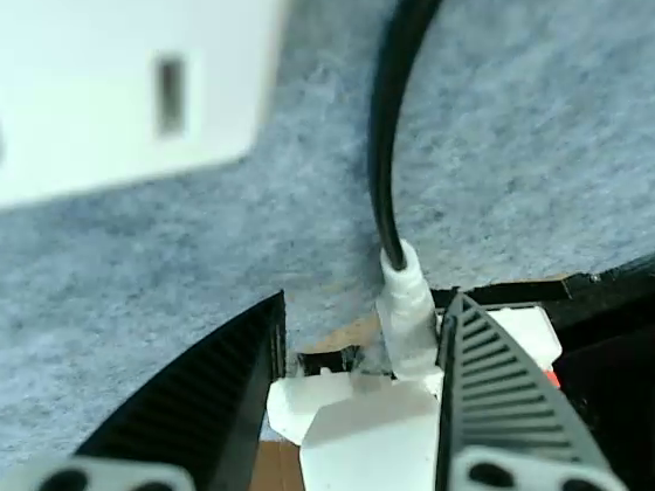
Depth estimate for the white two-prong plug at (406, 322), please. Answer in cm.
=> 11.8 cm
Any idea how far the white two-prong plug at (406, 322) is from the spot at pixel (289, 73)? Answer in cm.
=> 6.8 cm
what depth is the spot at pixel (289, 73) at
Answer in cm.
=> 6.6 cm
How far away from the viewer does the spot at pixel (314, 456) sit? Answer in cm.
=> 13.6 cm
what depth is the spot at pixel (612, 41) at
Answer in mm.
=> 75 mm
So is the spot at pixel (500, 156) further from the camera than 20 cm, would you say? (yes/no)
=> no
